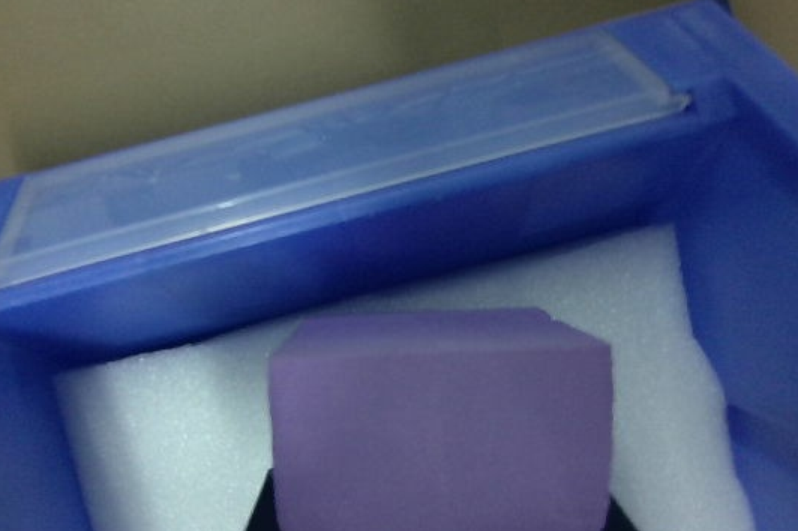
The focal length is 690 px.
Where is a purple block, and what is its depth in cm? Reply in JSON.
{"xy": [444, 438], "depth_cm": 12.3}
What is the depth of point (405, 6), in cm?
21.7
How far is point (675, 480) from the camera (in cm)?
18.4
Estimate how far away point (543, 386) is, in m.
0.12
